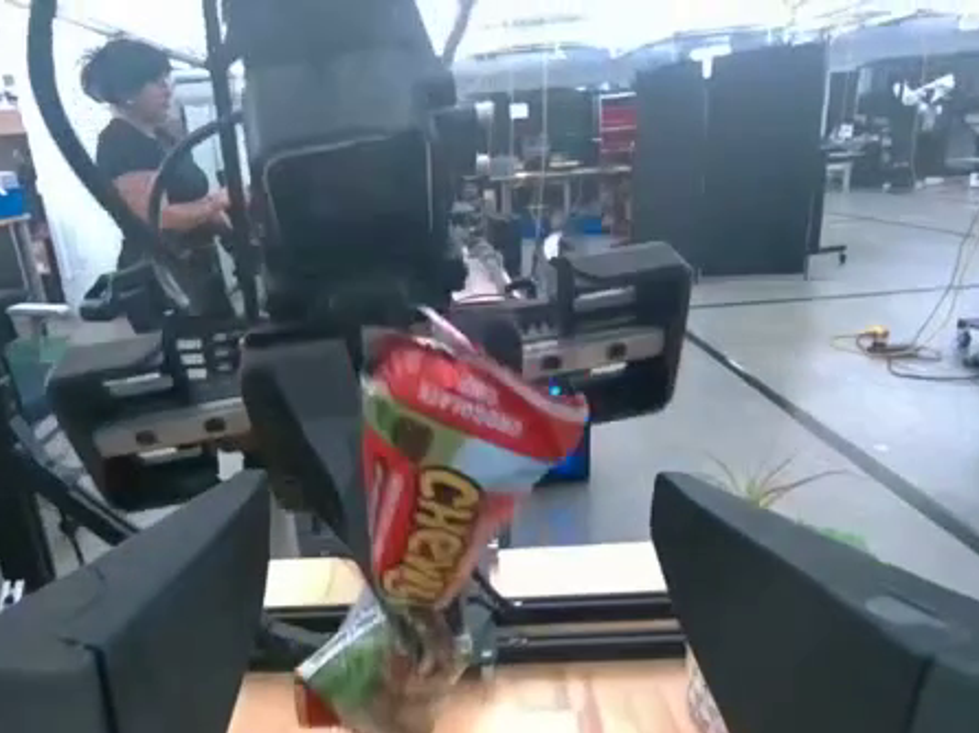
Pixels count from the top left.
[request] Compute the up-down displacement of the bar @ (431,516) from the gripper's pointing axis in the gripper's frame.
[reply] The bar @ (431,516) is 1.4cm down.
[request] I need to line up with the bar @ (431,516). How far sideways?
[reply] Something like 0.6cm to the left.
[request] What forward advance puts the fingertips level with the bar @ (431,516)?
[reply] Roughly 2.2cm.
